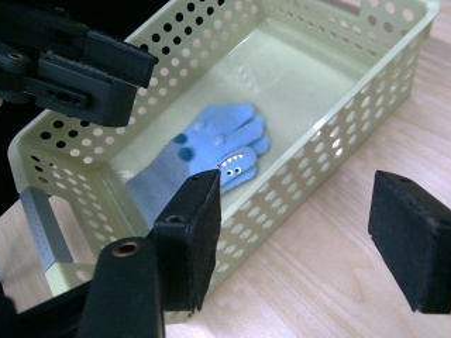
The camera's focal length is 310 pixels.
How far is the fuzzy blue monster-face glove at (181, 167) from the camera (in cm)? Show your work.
Physical size: about 13.1 cm
Edges: (132, 194), (264, 123)
Apparent size = sqrt((264 - 132)^2 + (194 - 123)^2) = 150 px
Distance = focal length * physical size / apparent size = 310 * 13.1 / 150 = 27.1 cm
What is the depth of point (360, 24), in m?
0.249
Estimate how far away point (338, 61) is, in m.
0.295
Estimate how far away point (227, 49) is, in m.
0.347
